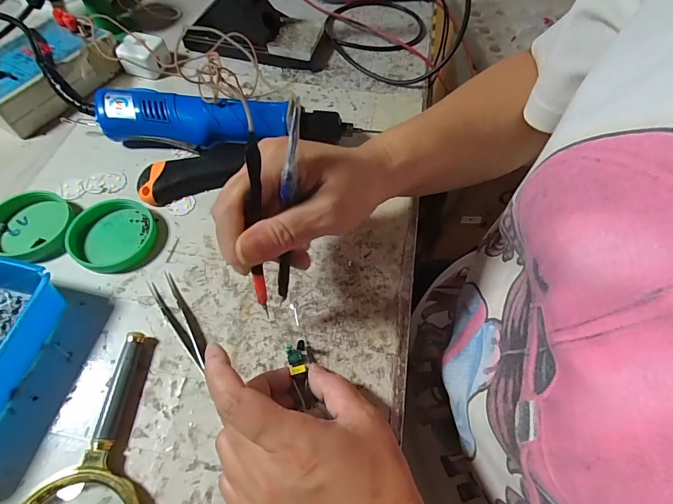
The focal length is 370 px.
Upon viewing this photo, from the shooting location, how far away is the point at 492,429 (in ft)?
0.706

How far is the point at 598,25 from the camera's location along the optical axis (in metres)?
0.225

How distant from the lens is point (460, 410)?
0.260 meters

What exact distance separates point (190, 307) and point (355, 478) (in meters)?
0.170

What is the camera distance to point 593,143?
0.180 metres

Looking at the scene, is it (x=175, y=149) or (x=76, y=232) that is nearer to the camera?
(x=76, y=232)

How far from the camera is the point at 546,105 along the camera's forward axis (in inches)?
10.41

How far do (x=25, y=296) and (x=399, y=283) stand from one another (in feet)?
0.926

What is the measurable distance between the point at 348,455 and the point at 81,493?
162 mm

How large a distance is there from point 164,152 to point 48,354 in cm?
20.1

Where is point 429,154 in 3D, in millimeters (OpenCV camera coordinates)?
(64, -67, 253)

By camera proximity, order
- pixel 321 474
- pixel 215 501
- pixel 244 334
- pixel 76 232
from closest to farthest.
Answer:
pixel 321 474 → pixel 215 501 → pixel 244 334 → pixel 76 232

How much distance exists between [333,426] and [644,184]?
18.1 centimetres

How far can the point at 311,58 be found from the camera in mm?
426

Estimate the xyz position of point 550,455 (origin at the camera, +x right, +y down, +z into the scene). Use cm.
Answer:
(9.9, 9.4, 16.9)

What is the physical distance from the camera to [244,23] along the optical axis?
0.413 metres

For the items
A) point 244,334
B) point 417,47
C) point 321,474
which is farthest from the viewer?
point 417,47

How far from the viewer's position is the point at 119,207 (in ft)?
1.036

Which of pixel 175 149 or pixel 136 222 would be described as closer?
pixel 136 222

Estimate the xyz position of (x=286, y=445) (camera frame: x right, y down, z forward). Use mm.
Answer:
(-24, 93, 176)

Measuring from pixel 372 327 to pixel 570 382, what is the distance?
5.15 inches

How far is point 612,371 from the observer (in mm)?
149

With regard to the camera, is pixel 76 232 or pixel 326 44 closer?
pixel 76 232
